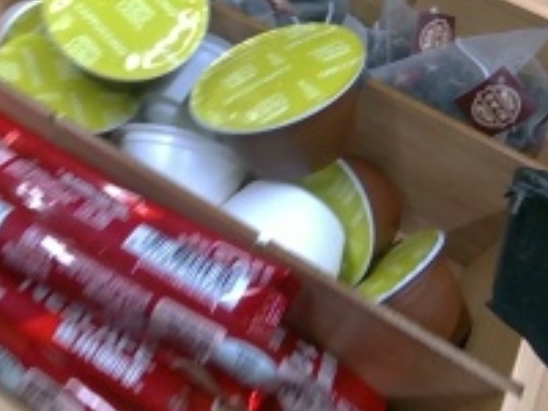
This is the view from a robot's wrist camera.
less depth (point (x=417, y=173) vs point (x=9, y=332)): point (x=9, y=332)
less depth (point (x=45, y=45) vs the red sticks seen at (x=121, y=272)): the red sticks seen at (x=121, y=272)
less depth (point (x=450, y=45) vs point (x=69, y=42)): point (x=69, y=42)
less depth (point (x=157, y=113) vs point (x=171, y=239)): point (x=171, y=239)
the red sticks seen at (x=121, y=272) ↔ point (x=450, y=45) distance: 15.0 cm
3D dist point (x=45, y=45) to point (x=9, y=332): 10.9 cm
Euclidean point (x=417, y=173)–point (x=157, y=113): 9.4 cm
